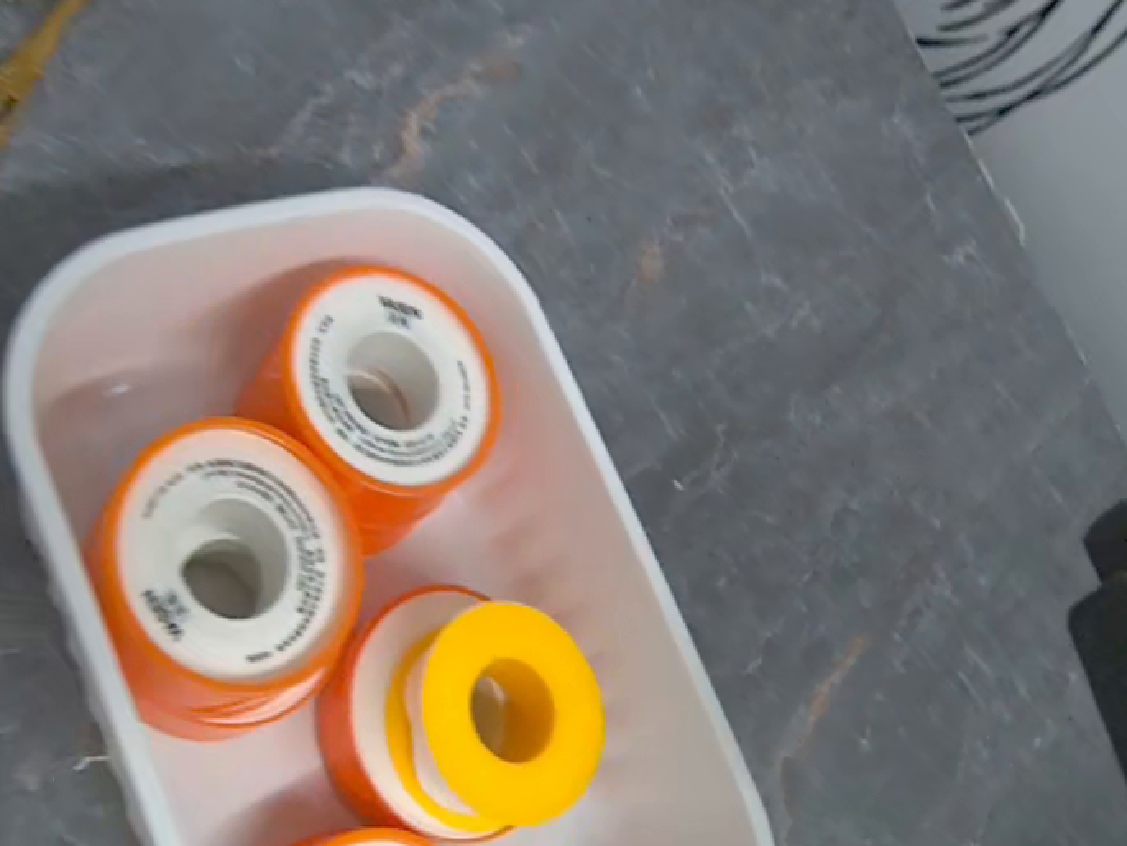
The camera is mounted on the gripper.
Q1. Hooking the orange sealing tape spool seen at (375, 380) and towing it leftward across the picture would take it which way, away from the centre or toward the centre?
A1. Away from the centre.

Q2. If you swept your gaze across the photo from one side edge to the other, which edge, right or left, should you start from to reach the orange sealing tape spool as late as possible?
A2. Right.

